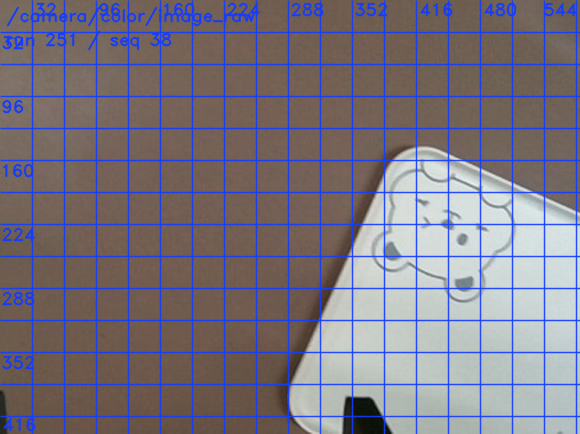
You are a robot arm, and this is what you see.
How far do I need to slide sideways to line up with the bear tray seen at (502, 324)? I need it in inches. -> Maybe 10.5 inches right.
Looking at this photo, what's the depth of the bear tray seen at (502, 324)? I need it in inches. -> That's 19.7 inches.
